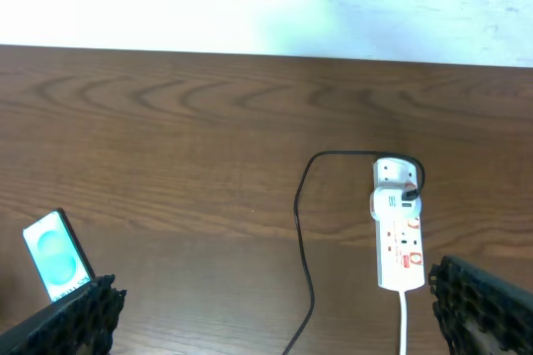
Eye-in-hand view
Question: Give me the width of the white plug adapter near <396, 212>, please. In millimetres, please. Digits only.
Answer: 68

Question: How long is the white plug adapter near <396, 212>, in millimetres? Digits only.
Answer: 204

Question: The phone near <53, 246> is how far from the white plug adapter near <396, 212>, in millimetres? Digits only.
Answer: 546

